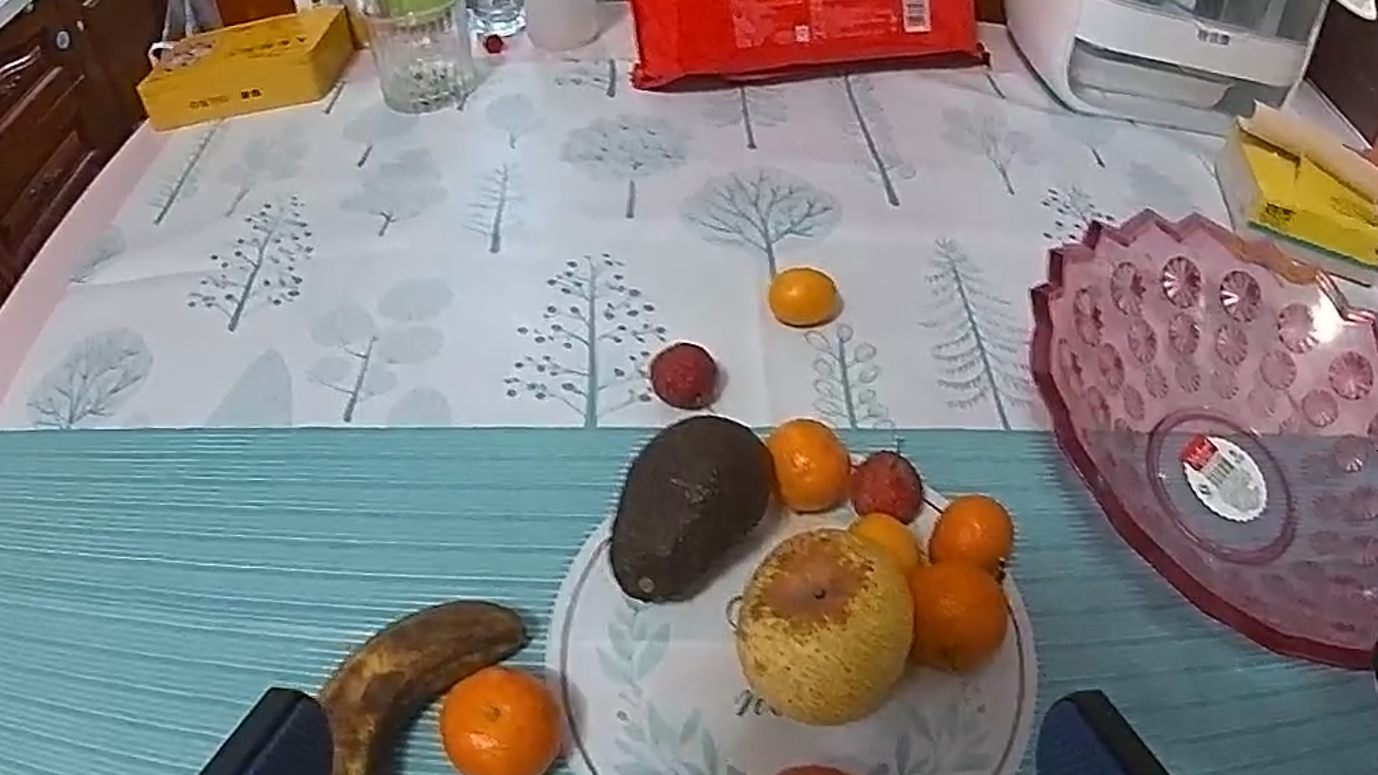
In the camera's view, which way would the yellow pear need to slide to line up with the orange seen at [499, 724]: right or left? Left.
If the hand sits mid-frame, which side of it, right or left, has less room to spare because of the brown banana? Left.
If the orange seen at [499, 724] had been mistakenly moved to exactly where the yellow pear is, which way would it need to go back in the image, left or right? Left.
